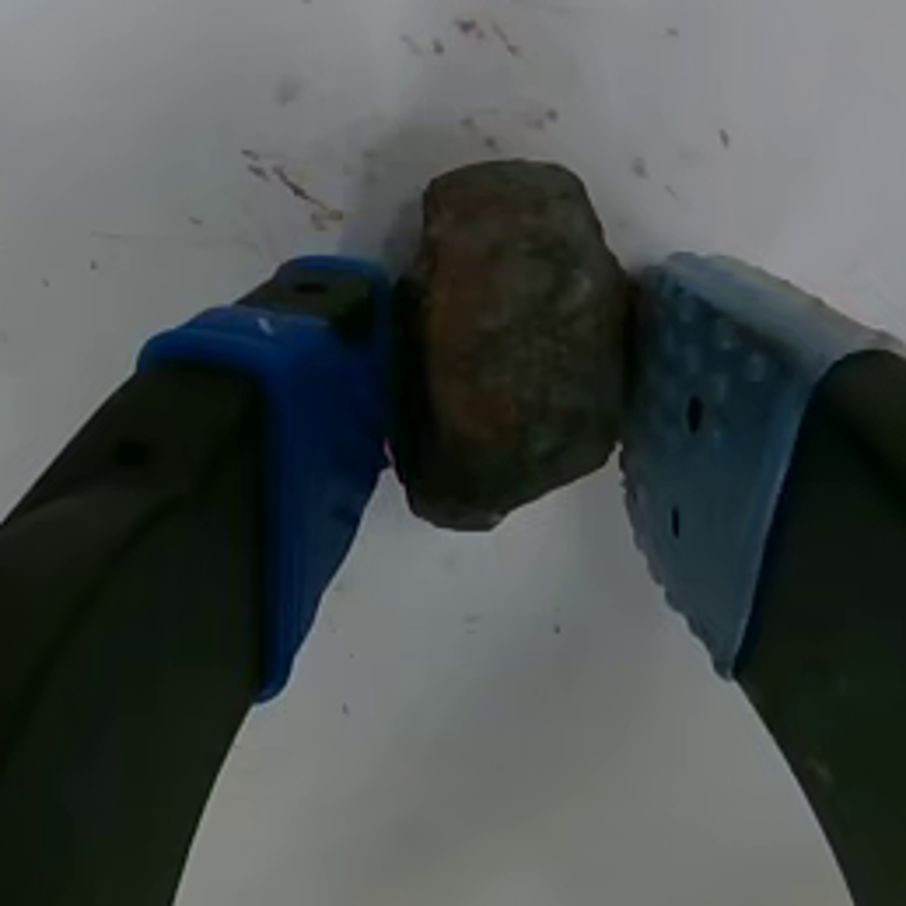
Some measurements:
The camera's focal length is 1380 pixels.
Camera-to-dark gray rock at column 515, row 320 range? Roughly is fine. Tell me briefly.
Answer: It's roughly 12 cm from the lens.
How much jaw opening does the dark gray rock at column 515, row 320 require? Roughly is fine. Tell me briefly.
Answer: Around 2 cm, I'd say.
